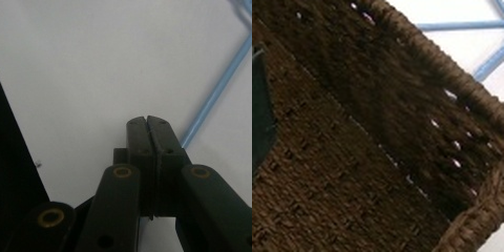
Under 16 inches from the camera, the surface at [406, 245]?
Yes.
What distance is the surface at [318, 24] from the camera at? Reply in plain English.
The camera sees the surface at [318, 24] at a depth of 7.6 inches.
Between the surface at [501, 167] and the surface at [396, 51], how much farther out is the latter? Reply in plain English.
The extra depth of the surface at [396, 51] over the surface at [501, 167] is 1.0 inches.
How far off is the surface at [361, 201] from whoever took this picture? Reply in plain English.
The surface at [361, 201] appears at a camera distance of 8.7 inches.
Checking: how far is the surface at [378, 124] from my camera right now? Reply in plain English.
From where the picture was taken, the surface at [378, 124] is about 8.2 inches away.
